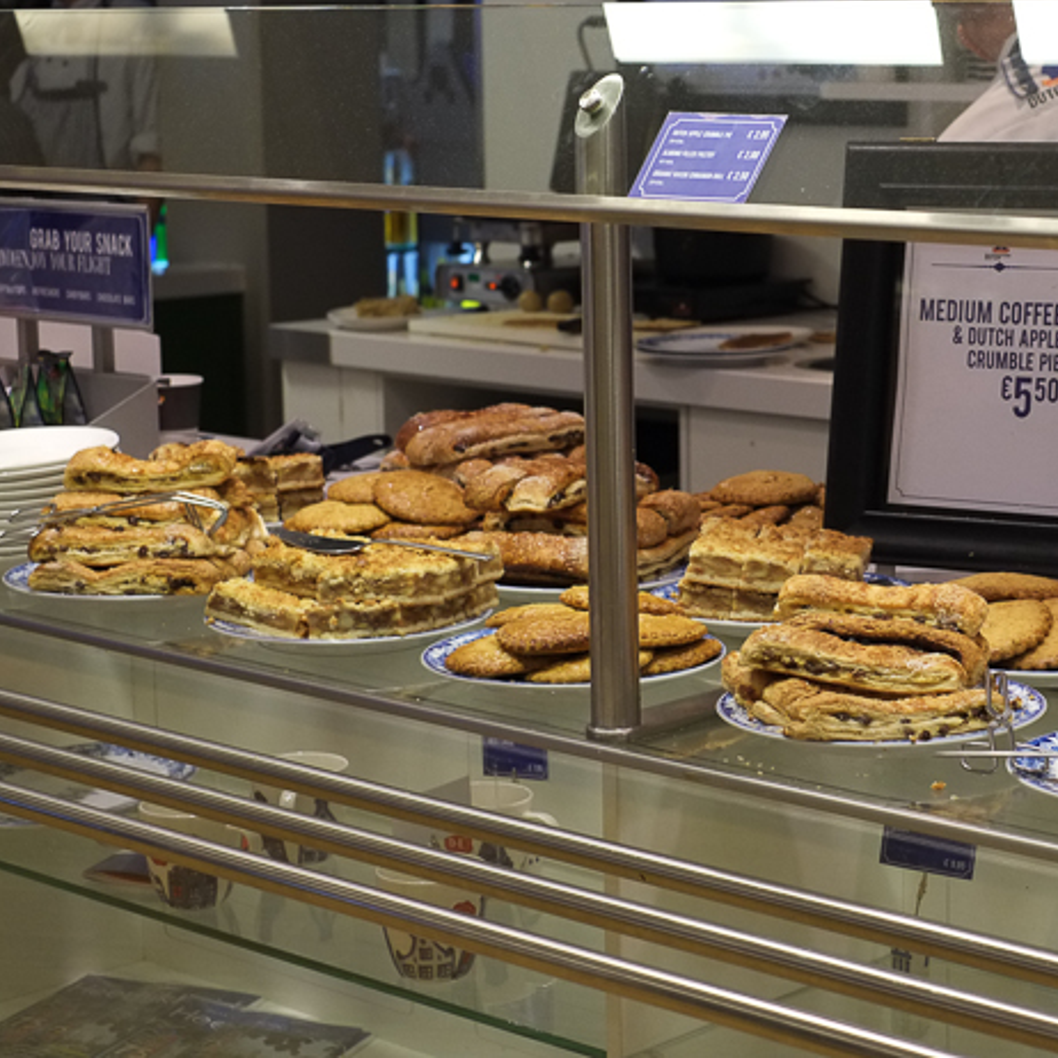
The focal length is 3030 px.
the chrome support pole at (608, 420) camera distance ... 228 cm
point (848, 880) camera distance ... 215 cm
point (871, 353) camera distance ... 282 cm
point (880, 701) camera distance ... 223 cm
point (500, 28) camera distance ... 236 cm
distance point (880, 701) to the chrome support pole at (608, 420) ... 30 cm
